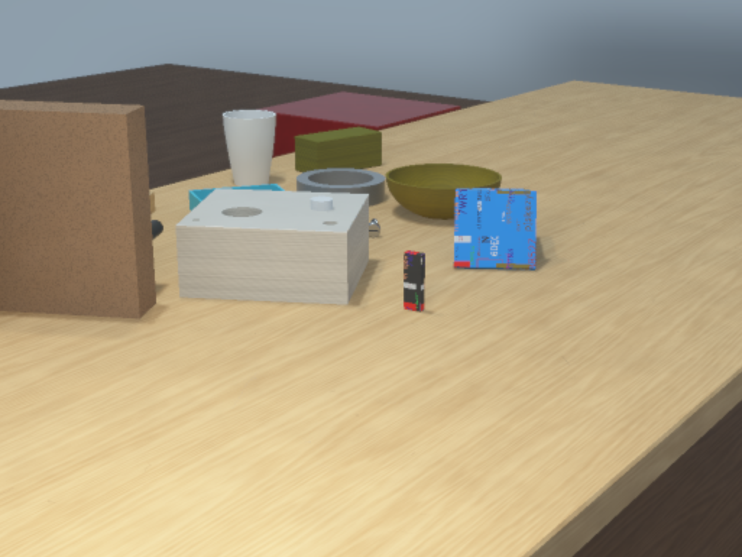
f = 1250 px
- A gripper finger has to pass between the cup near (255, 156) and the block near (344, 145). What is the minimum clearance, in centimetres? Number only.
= 5.6
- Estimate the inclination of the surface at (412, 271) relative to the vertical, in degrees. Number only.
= 0
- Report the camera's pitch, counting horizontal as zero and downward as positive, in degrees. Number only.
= 17
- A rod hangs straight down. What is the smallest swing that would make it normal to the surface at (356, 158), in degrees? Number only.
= 90
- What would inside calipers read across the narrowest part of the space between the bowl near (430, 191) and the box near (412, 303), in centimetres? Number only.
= 26.9
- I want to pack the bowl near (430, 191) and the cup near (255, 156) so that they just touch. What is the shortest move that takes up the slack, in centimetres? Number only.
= 17.3
